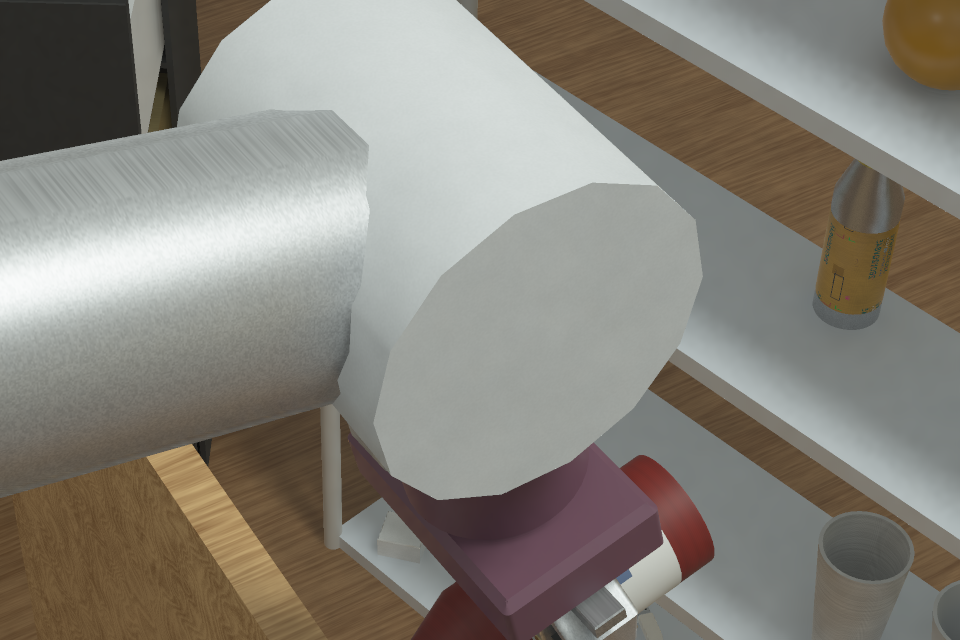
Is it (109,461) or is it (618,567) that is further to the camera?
(618,567)

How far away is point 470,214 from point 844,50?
33.08 inches

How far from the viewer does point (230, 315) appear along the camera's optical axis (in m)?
0.51

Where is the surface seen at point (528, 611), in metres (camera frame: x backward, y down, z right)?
(-0.646, 0.089, 0.015)

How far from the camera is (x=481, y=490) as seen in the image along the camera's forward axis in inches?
22.72

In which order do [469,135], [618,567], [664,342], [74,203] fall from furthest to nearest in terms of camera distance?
[618,567] > [664,342] > [469,135] > [74,203]

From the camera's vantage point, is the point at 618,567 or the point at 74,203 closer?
the point at 74,203

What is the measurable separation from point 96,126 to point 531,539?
3.377ft

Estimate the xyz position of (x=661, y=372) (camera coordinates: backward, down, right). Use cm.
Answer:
(-221.1, 5.5, 19.1)

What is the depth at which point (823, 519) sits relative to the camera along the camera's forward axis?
1.71m

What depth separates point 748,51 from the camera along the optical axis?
1.31 metres

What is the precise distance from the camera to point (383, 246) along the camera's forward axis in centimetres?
52.6

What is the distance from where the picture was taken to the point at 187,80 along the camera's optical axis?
1846 millimetres

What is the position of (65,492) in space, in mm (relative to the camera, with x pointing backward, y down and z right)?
(-1062, 87, -209)

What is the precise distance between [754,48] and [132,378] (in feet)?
2.86

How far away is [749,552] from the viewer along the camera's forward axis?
1.68 meters

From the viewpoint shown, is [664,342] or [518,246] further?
[664,342]

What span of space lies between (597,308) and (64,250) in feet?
0.47

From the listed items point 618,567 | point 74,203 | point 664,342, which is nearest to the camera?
point 74,203

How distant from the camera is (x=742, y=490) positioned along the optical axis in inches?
68.00

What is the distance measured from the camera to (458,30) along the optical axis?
1.890ft

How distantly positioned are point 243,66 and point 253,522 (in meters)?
1.50

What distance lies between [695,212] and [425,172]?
1075 millimetres
